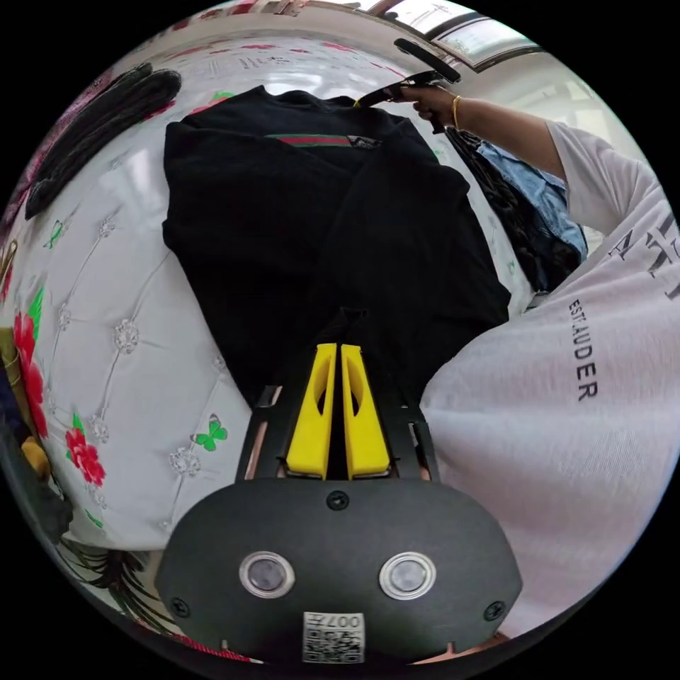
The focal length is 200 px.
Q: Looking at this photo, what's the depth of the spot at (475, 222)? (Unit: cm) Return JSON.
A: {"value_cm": 47.1}
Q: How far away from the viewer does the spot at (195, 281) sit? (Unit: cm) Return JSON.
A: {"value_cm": 22.9}
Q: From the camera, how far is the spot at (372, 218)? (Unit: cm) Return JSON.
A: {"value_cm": 32.5}
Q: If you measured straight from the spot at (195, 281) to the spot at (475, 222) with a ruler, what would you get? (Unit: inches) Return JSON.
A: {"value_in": 29.0}
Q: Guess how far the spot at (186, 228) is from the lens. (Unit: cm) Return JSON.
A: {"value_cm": 18.9}
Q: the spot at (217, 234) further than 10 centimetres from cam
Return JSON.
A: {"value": true}
